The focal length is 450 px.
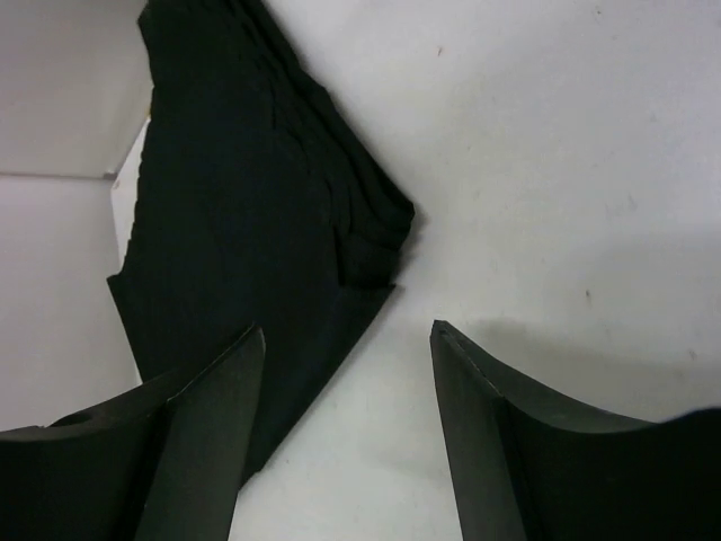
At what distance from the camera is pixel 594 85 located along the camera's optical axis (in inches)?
5.26

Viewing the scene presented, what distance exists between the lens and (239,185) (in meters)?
0.305

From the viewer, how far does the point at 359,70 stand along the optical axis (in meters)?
0.215

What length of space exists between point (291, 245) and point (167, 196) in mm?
220

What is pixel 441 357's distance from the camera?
0.426 feet

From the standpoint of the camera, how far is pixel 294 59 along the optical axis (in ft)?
0.798

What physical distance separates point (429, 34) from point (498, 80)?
42mm

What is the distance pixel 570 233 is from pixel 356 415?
0.153m

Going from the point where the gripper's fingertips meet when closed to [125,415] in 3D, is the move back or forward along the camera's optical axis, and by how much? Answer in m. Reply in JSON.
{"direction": "back", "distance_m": 0.074}

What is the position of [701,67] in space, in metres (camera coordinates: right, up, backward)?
(0.087, 0.053, -0.113)

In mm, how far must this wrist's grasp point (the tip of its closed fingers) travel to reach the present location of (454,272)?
58

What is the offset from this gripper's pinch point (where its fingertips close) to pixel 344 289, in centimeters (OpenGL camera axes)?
(-0.4, 1.2, -6.4)

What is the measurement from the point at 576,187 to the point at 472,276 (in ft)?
0.169

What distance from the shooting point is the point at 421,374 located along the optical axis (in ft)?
0.664

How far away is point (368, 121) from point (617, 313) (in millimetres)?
138

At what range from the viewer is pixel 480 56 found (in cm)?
16.3

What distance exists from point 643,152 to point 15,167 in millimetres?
769

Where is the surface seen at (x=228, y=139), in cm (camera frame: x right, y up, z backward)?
(-9.4, 9.4, -31.0)

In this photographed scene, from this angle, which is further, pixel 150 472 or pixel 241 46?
pixel 241 46

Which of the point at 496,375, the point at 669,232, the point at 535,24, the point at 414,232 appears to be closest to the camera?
the point at 496,375

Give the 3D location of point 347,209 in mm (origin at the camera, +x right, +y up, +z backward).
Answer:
(-7, 31, -211)

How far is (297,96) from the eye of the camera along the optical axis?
234 millimetres

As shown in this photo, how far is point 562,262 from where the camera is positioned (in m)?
0.147

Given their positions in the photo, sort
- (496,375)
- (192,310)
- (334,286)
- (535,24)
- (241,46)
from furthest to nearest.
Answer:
(192,310), (241,46), (334,286), (535,24), (496,375)

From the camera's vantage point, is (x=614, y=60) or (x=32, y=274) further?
(x=32, y=274)

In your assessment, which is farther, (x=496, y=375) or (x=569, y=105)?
(x=569, y=105)

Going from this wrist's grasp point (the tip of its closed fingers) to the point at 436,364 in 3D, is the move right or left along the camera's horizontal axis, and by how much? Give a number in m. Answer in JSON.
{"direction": "right", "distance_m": 0.028}
